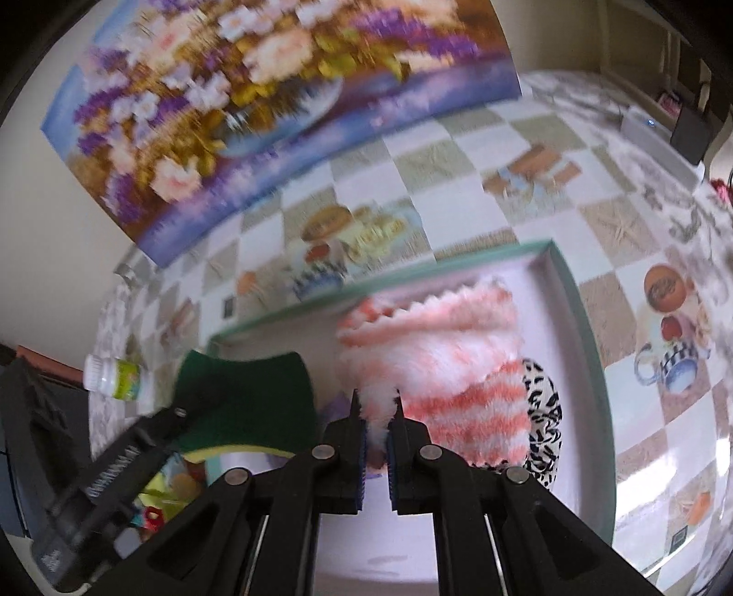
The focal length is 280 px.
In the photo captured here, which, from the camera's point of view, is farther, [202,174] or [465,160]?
[202,174]

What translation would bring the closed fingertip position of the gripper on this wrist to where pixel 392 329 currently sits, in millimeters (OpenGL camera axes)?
(11, 33, -28)

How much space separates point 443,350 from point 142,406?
1.450 feet

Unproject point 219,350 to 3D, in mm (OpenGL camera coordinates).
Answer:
(-146, -26, -240)

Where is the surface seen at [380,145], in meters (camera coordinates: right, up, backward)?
(0.010, 0.197, -0.267)

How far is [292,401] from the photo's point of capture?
170 millimetres

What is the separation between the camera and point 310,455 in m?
0.074

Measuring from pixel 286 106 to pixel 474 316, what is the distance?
0.291 meters

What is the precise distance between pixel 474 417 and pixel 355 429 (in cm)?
6.4

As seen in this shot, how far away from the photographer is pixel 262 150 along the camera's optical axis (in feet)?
0.882

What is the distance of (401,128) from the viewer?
26.5cm

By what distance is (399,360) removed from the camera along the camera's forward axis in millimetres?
121

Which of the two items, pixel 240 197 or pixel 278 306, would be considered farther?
pixel 240 197

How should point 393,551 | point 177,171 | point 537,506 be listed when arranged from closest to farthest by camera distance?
1. point 537,506
2. point 393,551
3. point 177,171

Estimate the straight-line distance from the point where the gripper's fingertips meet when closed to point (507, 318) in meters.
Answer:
0.082

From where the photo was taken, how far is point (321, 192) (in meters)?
0.275

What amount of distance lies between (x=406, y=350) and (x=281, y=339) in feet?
0.466

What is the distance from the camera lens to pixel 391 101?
0.782ft

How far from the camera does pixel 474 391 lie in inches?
5.05

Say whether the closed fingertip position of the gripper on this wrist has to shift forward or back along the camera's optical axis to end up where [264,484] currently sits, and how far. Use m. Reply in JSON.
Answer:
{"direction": "back", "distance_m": 0.064}

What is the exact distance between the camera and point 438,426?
13.0 centimetres

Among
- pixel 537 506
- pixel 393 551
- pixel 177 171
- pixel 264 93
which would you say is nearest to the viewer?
pixel 537 506

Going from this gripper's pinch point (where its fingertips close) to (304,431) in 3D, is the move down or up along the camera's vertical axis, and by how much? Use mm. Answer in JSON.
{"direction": "down", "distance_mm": 30}

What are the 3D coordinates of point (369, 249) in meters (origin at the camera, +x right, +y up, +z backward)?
(-0.002, 0.061, -0.229)

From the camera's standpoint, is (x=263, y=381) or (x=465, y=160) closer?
(x=263, y=381)

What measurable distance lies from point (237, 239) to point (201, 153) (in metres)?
0.127
